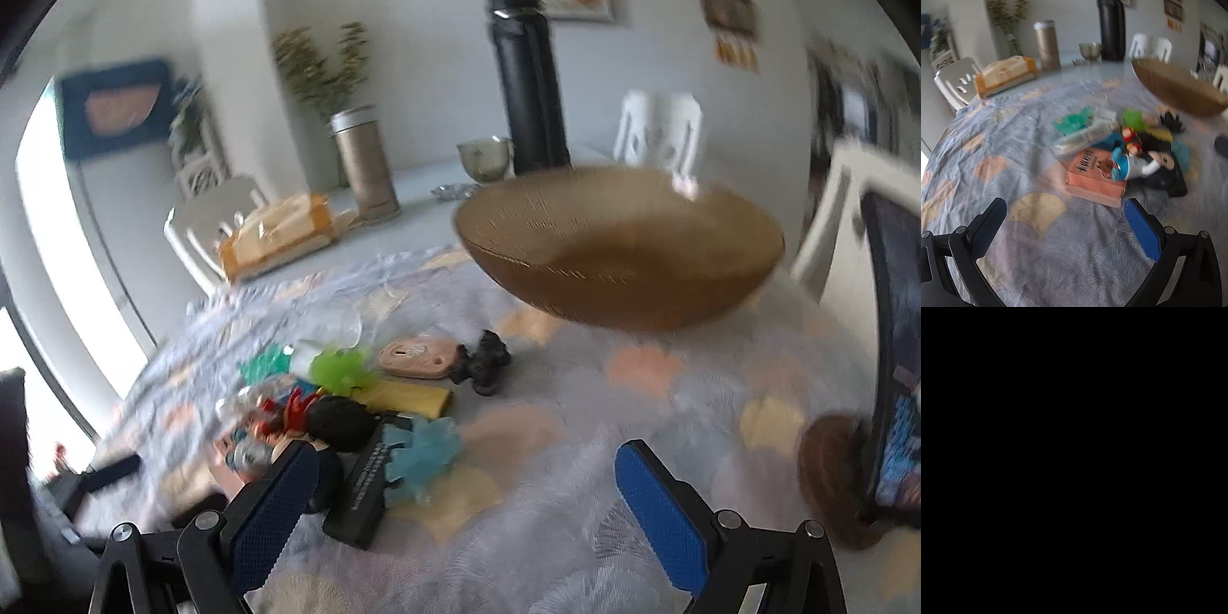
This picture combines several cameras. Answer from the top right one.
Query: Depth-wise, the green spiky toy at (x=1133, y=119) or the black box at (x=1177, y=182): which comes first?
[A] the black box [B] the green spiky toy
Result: [A]
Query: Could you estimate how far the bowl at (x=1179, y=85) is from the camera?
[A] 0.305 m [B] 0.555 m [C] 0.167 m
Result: [C]
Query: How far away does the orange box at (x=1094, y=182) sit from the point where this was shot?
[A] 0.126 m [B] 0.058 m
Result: [A]
